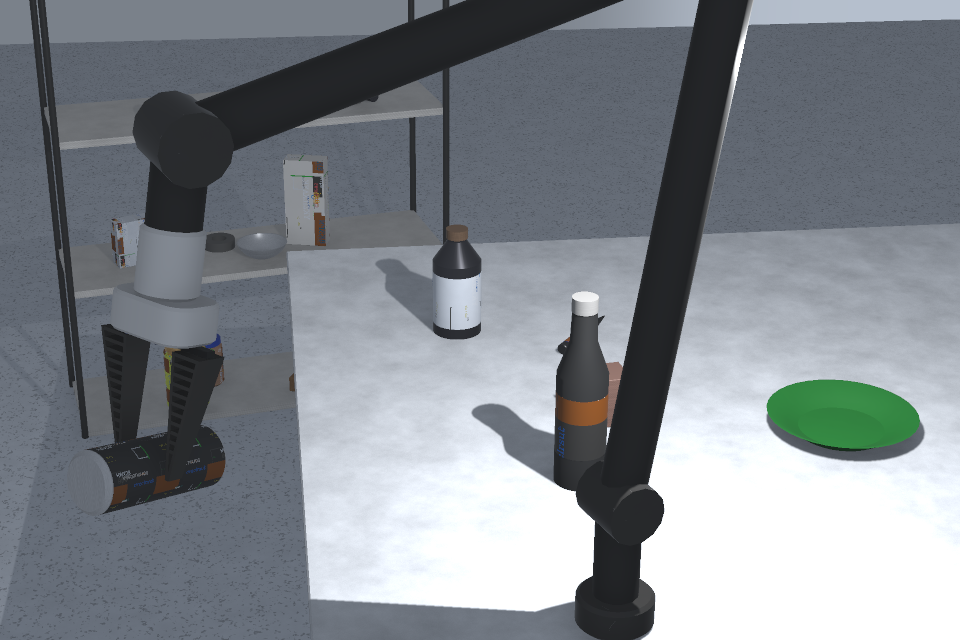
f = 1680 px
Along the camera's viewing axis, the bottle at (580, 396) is 1.89 m out.
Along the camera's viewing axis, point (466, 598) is 1.73 m out.
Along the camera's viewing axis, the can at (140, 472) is 1.34 m out.
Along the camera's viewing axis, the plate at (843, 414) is 2.11 m out.
